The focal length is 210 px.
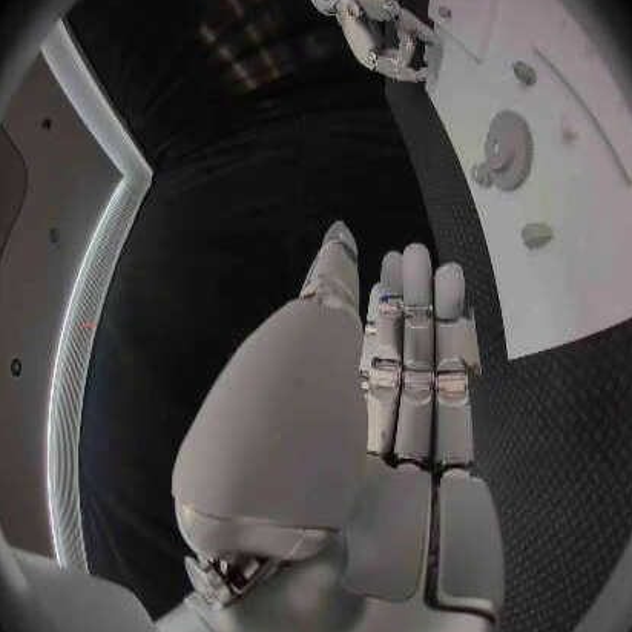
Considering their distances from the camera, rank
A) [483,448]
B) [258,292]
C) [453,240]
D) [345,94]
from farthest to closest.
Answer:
[345,94] → [258,292] → [453,240] → [483,448]

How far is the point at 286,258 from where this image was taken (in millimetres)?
758

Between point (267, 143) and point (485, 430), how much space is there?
51.60 inches

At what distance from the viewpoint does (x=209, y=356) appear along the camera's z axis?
2.300ft

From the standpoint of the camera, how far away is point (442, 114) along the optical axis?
0.752 feet

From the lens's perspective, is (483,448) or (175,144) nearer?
(483,448)

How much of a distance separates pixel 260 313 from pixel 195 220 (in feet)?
2.088

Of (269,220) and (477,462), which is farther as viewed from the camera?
(269,220)

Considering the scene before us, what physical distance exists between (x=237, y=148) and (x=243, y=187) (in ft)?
1.164

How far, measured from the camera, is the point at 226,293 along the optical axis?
770 mm

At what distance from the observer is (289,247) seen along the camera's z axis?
77.0 centimetres

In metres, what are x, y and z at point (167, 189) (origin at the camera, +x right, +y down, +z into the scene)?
(-1.027, -0.712, 1.141)

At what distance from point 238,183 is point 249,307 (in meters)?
0.593

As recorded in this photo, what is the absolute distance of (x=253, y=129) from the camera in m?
1.099

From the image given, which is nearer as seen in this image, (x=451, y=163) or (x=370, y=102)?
(x=451, y=163)

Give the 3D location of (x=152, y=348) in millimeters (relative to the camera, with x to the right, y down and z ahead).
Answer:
(-701, 105, 728)

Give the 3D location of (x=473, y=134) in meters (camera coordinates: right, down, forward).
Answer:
(0.185, -0.177, 0.169)

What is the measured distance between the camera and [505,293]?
0.517ft

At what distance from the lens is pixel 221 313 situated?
746 millimetres

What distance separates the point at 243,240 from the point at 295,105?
907mm

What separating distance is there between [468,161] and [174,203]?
1.444 m

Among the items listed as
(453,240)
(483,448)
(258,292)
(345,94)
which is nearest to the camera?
(483,448)

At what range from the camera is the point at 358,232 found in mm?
718
